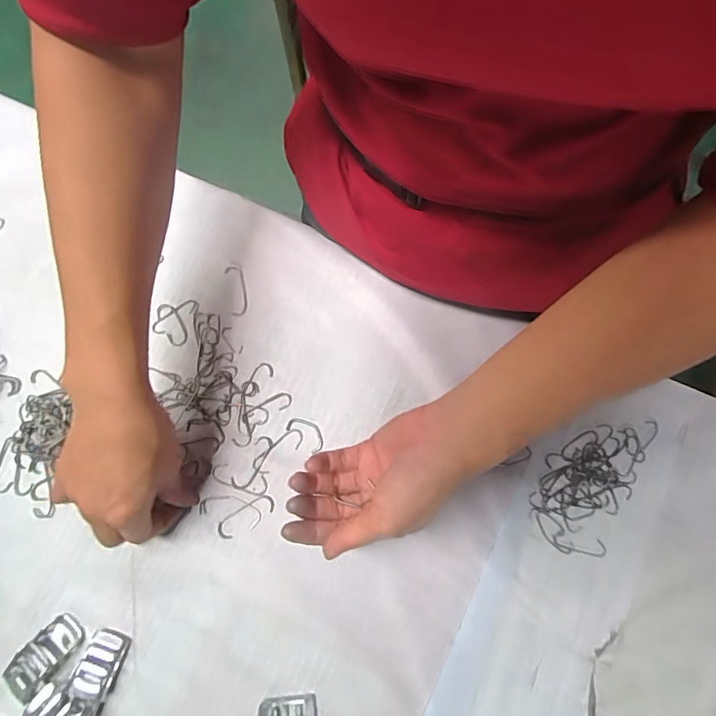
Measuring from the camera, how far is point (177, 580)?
1.224ft

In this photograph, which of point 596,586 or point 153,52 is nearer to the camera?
point 153,52

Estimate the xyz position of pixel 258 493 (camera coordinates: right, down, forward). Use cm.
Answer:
(-7.6, 10.3, 38.6)

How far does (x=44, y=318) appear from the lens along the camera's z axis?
43.4 centimetres

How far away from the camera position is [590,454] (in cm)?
37.8

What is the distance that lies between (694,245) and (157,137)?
304mm

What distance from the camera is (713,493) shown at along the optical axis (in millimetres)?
371

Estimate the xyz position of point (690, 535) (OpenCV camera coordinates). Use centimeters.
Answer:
(24.8, 13.1, 36.6)

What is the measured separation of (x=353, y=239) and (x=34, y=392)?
286 mm

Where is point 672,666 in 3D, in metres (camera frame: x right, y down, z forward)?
(0.220, 0.215, 0.348)

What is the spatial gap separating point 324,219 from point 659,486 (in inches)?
13.01

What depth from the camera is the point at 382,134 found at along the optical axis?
272 millimetres

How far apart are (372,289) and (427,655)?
0.909ft

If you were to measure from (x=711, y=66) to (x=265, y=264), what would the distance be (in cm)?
34.0

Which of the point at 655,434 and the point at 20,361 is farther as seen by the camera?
the point at 20,361

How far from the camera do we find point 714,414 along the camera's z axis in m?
0.383

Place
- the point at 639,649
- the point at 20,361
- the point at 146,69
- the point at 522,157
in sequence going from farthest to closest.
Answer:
1. the point at 20,361
2. the point at 639,649
3. the point at 146,69
4. the point at 522,157

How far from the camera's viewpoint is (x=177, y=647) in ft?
1.193

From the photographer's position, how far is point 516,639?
35.5cm

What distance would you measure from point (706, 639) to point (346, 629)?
0.255 meters

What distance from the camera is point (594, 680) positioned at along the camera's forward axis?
0.348 m

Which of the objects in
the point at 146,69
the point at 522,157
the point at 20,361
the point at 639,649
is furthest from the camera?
the point at 20,361

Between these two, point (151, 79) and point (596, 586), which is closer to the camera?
point (151, 79)
